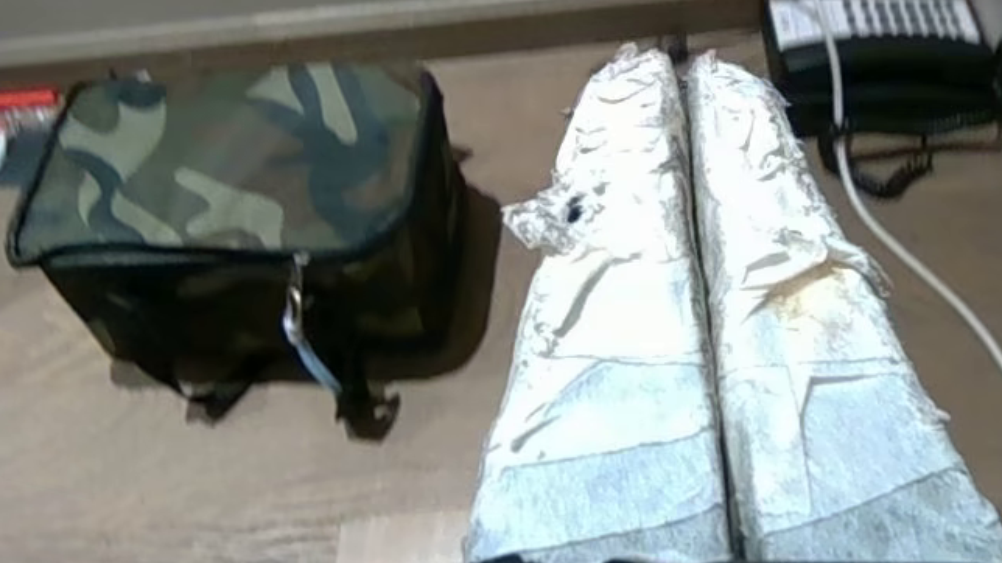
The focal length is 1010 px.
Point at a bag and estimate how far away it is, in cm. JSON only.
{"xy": [234, 223], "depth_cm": 74.4}
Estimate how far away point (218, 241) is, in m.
0.735
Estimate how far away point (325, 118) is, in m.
0.804
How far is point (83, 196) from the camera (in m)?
0.769
